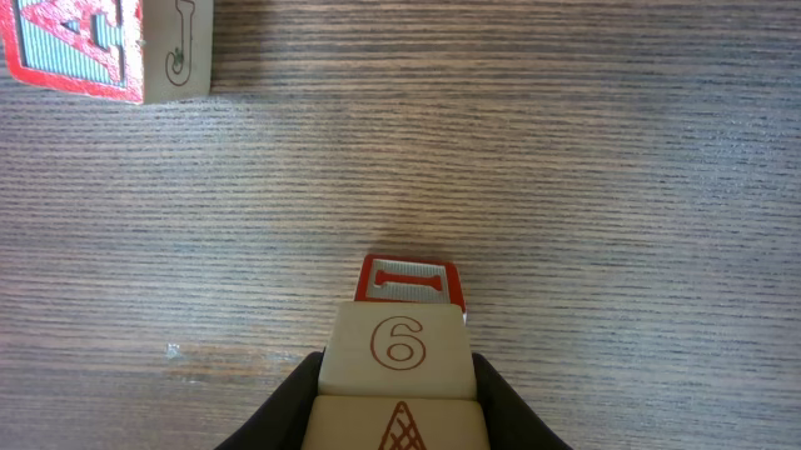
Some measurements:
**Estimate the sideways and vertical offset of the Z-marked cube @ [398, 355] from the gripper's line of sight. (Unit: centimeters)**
Right 0 cm; up 1 cm

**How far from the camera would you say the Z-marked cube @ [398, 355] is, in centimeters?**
8 cm

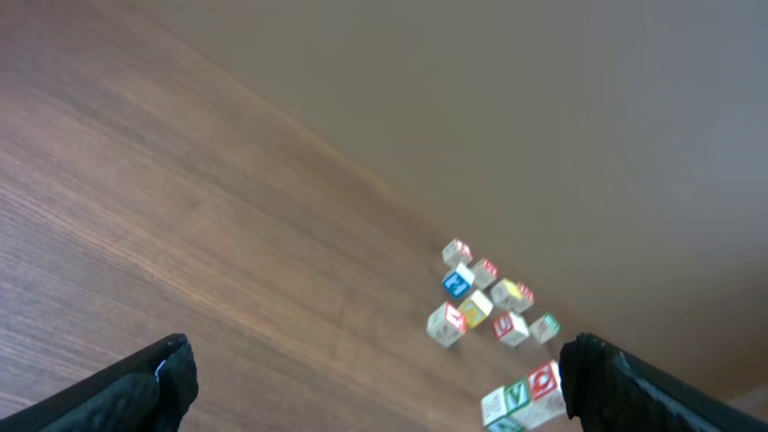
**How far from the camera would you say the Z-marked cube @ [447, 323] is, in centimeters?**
42 cm

